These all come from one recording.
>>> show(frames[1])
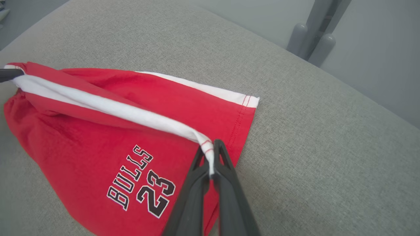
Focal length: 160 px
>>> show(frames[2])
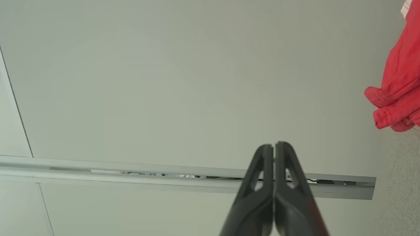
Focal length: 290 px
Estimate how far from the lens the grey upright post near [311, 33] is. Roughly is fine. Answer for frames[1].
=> Looks like 426 millimetres.
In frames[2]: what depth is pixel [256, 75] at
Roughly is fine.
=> 683 millimetres or so.
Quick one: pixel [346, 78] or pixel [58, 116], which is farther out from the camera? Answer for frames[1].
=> It would be pixel [346, 78].
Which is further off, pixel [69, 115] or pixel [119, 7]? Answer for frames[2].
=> My answer is pixel [69, 115].
